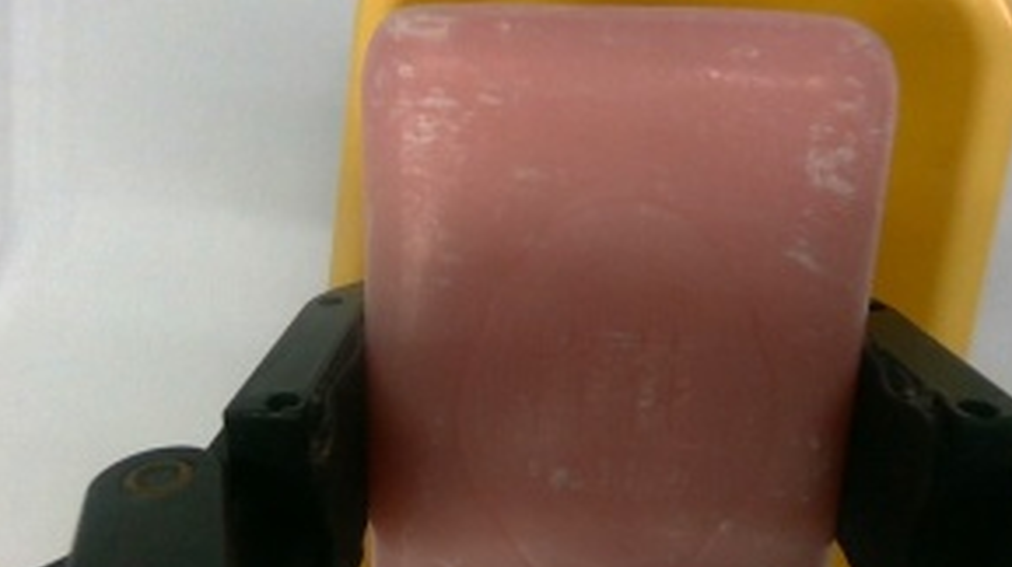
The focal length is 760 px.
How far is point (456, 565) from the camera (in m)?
0.074
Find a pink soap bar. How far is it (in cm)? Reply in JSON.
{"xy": [625, 155], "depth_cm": 6.4}
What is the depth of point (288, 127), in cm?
15.2
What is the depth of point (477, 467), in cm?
7.1
